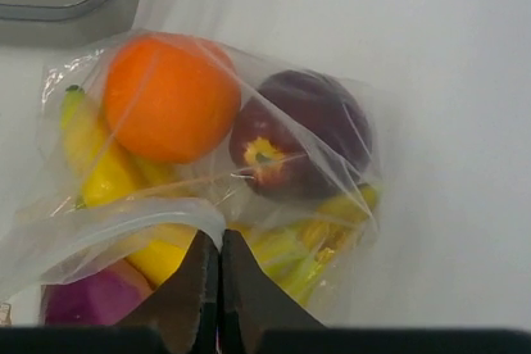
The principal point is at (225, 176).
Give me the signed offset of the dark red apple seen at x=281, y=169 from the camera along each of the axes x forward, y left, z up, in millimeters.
[273, -30, 3]
